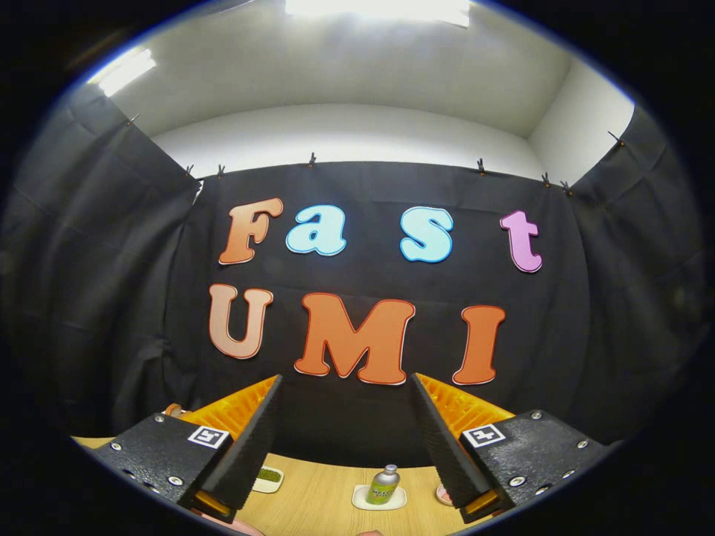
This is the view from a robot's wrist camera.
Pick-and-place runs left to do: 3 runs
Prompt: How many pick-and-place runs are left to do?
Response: There are 3 runs left to do.

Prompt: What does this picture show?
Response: A wide-angle view past two gripper jaws shows a wooden table with a few small items, in front of black curtains with colourful letters on them.

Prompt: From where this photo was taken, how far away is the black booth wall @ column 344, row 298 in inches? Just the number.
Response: 30.7

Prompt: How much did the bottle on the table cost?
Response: Can't tell from the photo.

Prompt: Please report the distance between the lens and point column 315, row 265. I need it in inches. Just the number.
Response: 32.7

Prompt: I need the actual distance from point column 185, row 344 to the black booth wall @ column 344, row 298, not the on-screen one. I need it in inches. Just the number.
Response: 27.7

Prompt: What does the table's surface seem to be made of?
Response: It seems to be made of light-coloured wood.

